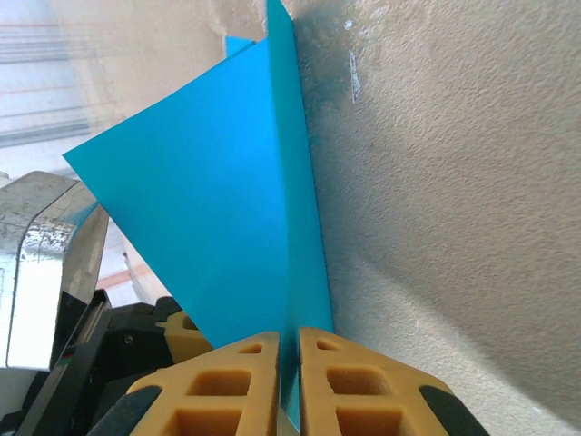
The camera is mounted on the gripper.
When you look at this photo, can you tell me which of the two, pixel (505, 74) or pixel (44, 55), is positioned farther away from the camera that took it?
Pixel (44, 55) is more distant.

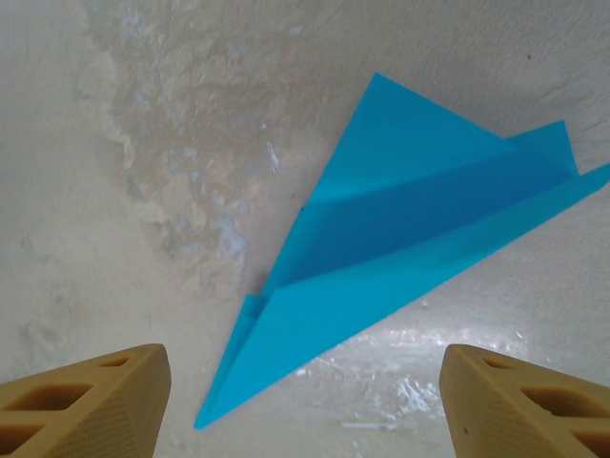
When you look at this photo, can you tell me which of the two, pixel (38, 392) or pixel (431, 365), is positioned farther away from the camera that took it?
Pixel (431, 365) is more distant.

